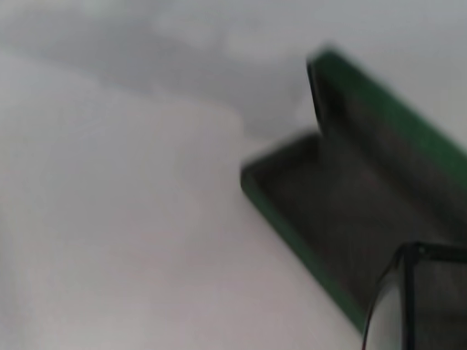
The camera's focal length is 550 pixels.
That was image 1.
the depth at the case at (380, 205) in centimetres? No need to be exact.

approx. 29 cm

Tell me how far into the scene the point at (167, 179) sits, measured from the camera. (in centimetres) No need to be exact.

approx. 31 cm

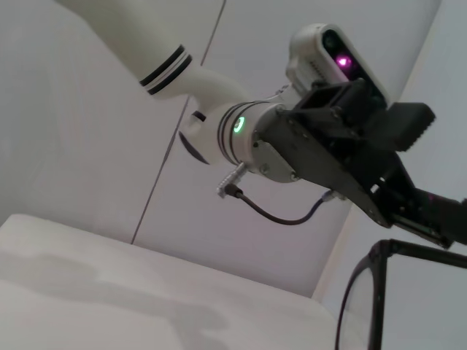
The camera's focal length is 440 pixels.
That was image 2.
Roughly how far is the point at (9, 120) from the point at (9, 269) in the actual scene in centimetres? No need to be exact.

approx. 25 cm

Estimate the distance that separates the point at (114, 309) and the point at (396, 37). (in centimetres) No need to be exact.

approx. 65 cm

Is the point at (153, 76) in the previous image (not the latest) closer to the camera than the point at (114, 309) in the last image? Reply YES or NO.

YES

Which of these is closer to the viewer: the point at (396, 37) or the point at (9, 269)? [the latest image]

the point at (9, 269)

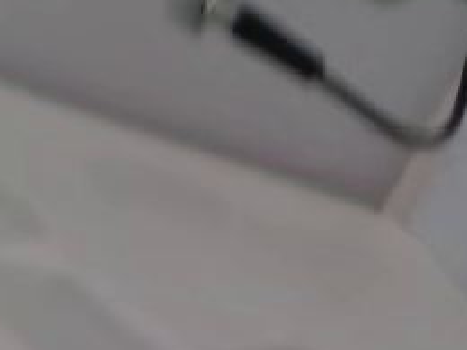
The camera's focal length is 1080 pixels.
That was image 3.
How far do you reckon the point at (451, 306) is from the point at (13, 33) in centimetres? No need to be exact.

approx. 30 cm

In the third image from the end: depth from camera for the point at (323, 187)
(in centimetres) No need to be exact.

approx. 30 cm

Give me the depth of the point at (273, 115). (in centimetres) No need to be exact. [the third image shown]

approx. 70 cm

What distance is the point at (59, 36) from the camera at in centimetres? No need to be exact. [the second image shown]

approx. 66 cm

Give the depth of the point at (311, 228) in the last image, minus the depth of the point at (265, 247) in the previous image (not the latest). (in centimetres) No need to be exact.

-16 cm

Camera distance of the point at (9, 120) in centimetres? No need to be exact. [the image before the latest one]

approx. 66 cm

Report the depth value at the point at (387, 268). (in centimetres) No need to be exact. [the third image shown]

approx. 65 cm

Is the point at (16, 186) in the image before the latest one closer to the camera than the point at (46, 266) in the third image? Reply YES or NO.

NO

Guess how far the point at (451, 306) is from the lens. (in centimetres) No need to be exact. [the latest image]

approx. 64 cm

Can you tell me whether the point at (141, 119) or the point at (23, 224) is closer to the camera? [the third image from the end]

the point at (23, 224)

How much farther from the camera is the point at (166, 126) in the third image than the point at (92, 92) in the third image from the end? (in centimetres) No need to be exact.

33 cm

